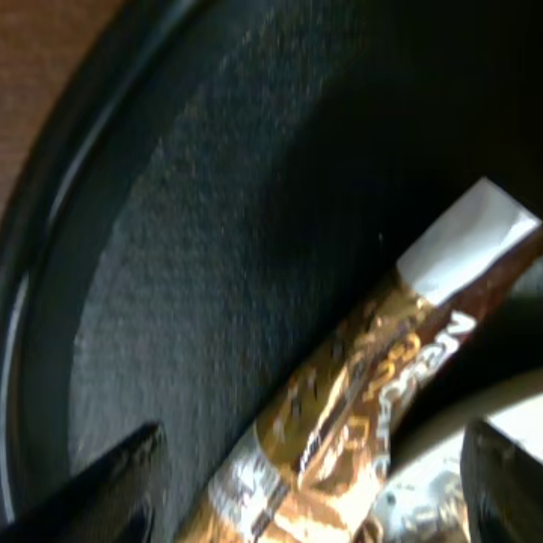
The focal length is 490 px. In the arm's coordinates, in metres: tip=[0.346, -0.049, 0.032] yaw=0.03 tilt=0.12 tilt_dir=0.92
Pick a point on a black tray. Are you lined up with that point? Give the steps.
Black tray: at (273, 128)
Where the gripper would land: (309, 380)
Gap right in the image ≈ -0.007 m
Gap up in the image ≈ 0.056 m
Image right, in the arm's axes = (cos(yaw), sin(yaw)) = (cos(0.03), sin(0.03)) = (1.000, 0.030)
Image up, in the arm's axes = (-sin(yaw), cos(yaw)) = (-0.030, 1.000)
Move = gap right × image right + gap up × image up = -0.007 × (1.000, 0.030) + 0.056 × (-0.030, 1.000) = (-0.009, 0.056) m
Target = tip + move = (0.346, -0.049) + (-0.009, 0.056) = (0.337, 0.007) m
Distance to move = √((-0.009)² + 0.056²) = 0.057 m
Lined up (within 0.02 m)? 0.057 ≥ 0.02, so no
